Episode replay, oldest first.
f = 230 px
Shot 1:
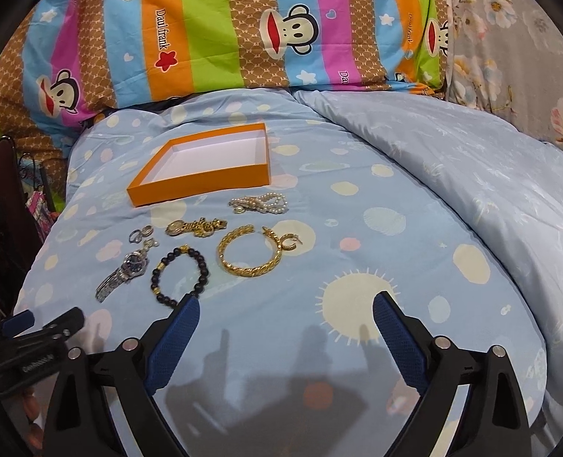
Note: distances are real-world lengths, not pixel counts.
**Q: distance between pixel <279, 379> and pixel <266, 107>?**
0.583 m

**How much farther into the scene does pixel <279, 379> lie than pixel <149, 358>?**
0.062 m

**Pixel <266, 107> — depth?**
0.536 m

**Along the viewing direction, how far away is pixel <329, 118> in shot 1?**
0.488 m

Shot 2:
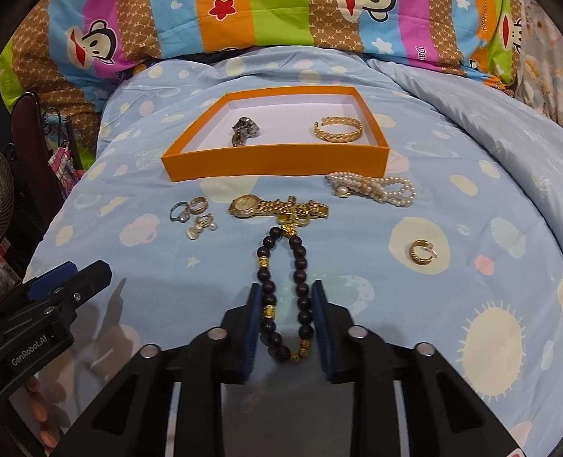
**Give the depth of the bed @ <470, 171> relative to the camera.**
0.184 m

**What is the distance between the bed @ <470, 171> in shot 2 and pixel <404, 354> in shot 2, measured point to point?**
0.233 m

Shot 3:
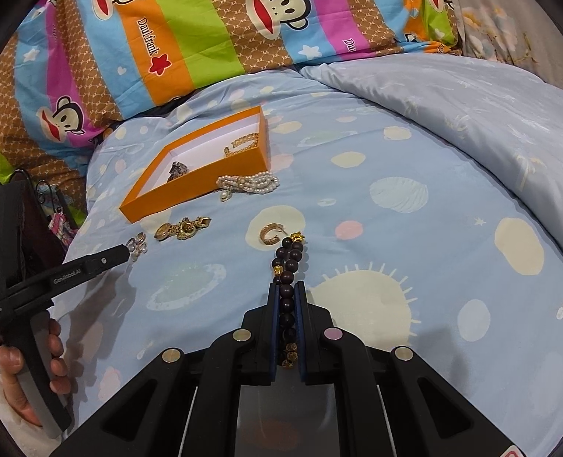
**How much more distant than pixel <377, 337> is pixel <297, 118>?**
0.244 m

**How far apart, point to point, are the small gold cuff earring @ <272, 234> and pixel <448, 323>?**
0.134 m

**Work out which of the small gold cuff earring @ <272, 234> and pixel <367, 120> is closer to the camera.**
the small gold cuff earring @ <272, 234>

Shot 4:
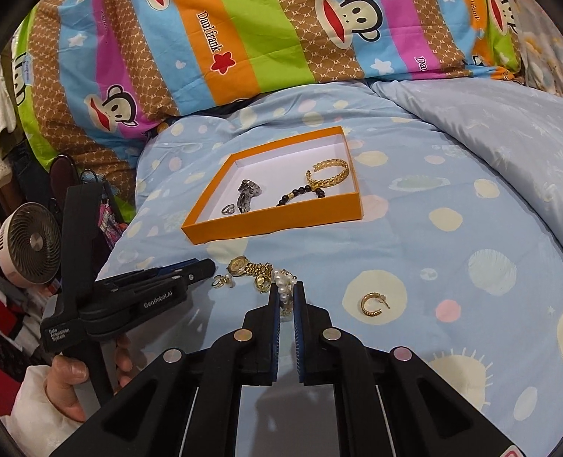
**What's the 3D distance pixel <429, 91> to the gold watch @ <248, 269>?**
0.529 m

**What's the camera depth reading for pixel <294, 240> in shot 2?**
0.143 m

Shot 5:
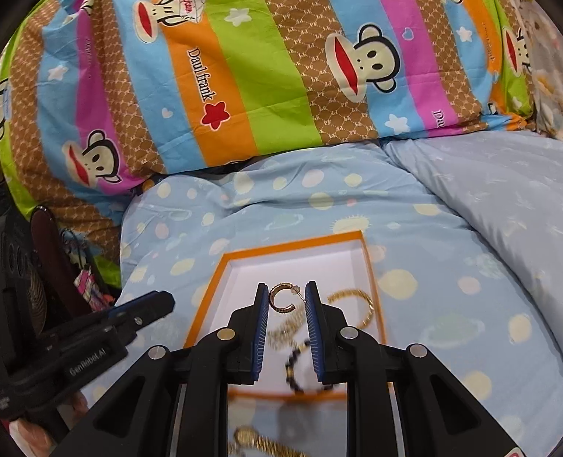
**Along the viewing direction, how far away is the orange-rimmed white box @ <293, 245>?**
0.316 m

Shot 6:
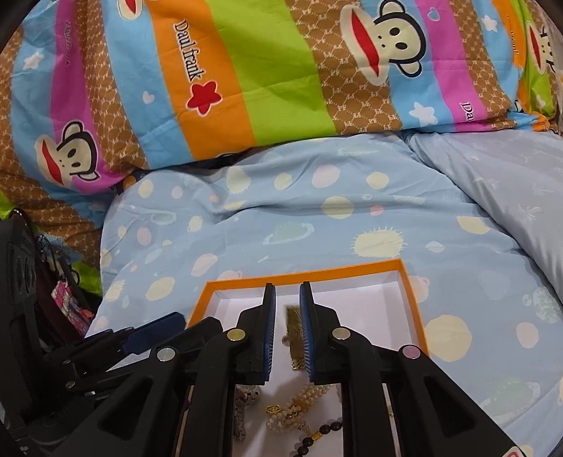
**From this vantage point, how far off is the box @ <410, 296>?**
0.159 m

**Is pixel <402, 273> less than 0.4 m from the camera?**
yes

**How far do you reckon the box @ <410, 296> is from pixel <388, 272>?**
0.041 m

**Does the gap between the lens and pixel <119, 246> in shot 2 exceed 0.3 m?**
no

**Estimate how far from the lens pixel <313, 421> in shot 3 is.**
0.079 m

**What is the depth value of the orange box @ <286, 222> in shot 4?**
0.228 m

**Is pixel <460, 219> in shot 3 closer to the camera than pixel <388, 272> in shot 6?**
yes

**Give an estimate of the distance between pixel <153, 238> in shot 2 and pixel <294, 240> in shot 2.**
0.113 m

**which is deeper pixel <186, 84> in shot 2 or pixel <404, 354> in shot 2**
pixel <186, 84> in shot 2

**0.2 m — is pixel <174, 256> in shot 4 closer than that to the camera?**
no

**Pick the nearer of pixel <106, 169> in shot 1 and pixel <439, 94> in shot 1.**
pixel <106, 169> in shot 1

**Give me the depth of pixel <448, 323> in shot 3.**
0.089 m

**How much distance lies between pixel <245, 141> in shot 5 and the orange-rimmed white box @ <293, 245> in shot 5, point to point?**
0.304 m

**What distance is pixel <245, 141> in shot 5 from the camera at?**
0.496 m

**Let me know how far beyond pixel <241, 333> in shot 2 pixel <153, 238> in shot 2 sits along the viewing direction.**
0.084 m

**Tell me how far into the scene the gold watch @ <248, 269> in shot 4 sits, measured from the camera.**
0.213 m

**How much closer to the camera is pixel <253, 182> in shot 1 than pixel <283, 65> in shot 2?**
0.161 m

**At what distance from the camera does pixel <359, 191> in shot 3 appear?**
0.178 m

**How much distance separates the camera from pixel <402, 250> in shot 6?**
0.230 m

